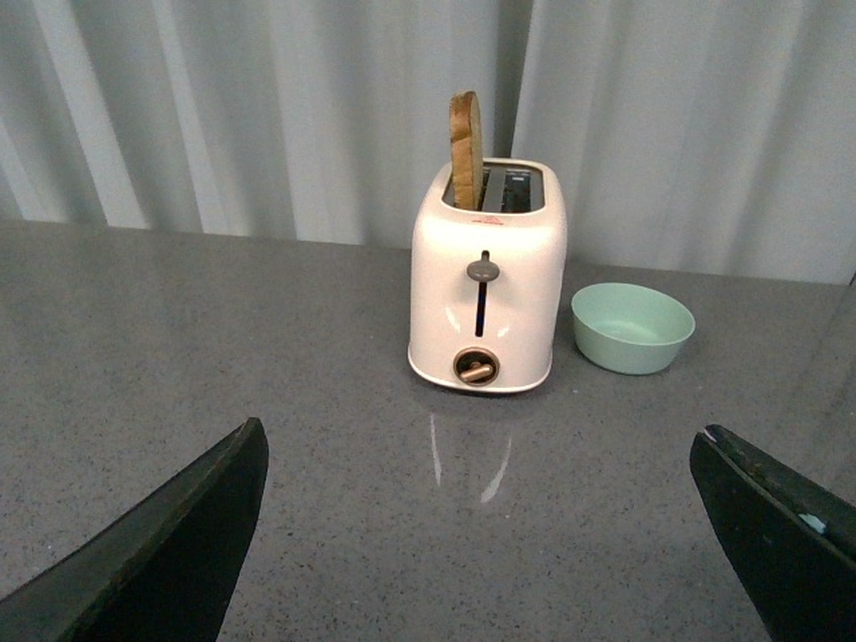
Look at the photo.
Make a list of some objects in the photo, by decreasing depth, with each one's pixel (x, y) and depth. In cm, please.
green bowl: [621, 328], 58.6 cm
bread slice: [464, 114], 43.8 cm
white toaster: [486, 282], 40.5 cm

